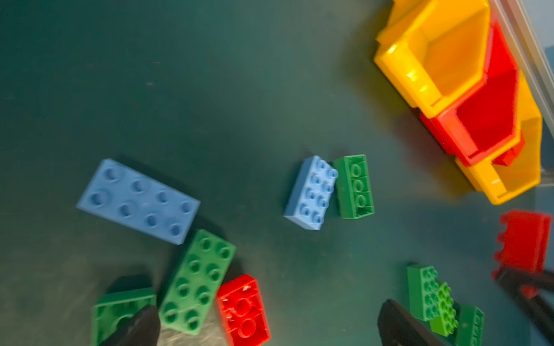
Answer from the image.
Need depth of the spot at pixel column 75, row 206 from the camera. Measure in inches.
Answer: about 5.3 inches
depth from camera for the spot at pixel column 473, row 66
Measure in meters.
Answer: about 0.301 meters
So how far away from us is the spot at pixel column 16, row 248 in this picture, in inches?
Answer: about 4.6 inches
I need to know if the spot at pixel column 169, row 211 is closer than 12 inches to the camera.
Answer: yes
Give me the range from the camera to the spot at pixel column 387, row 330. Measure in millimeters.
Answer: about 85 millimeters
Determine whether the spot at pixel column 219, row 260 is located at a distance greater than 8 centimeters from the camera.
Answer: yes
